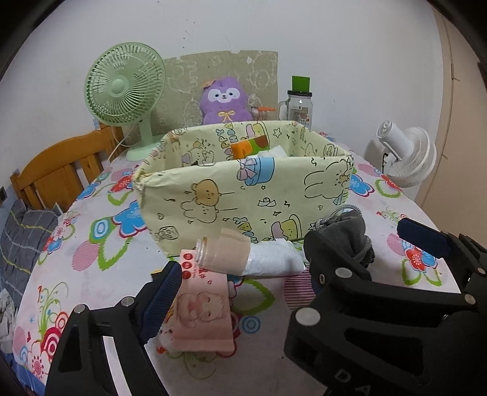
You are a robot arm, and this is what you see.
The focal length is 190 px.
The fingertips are 4.8 centimetres off the tabletop.
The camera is 15.8 centimetres above the tabletop.
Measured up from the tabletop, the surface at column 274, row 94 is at 12.0 centimetres.
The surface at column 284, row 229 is 2.8 centimetres above the tabletop.
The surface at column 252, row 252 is 3.8 centimetres above the tabletop.
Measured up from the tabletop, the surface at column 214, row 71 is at 21.1 centimetres.
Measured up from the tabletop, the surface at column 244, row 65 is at 22.5 centimetres.
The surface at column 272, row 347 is 0.0 centimetres above the tabletop.
